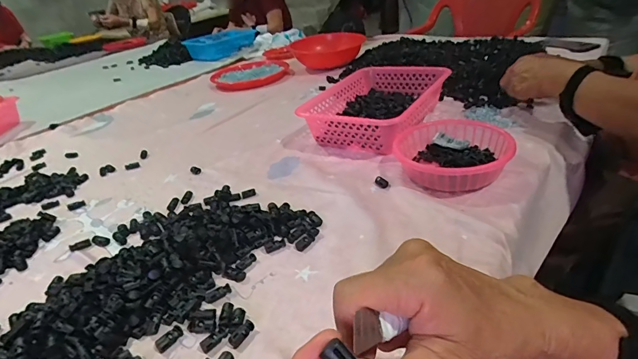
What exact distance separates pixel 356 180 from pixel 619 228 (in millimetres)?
371

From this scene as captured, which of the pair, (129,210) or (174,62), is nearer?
(129,210)

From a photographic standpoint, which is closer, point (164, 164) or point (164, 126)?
point (164, 164)

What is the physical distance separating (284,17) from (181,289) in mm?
1558

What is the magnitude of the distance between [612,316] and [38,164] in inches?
38.11

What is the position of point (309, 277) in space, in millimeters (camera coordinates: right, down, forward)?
(-11, 113, 439)

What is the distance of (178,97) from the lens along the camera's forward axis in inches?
43.07

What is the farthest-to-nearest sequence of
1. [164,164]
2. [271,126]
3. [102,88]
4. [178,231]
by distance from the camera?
[102,88] → [271,126] → [164,164] → [178,231]

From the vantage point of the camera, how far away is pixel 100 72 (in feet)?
5.054

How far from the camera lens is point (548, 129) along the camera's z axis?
2.143ft

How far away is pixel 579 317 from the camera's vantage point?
228 mm

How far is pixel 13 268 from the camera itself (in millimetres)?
519

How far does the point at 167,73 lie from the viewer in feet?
4.707

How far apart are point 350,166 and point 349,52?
0.577 meters

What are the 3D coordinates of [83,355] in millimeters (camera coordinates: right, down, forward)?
(-230, 173, 374)

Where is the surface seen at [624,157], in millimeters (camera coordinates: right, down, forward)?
(450, -32, 561)

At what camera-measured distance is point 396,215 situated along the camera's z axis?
20.20 inches

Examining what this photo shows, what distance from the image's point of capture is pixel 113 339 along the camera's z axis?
1.257 ft

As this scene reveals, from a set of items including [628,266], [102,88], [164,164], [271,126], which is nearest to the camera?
[628,266]

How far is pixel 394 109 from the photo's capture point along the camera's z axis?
2.445 ft

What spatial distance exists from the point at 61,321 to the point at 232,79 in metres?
0.856

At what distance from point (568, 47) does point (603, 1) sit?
88.4 cm

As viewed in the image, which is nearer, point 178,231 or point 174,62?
point 178,231
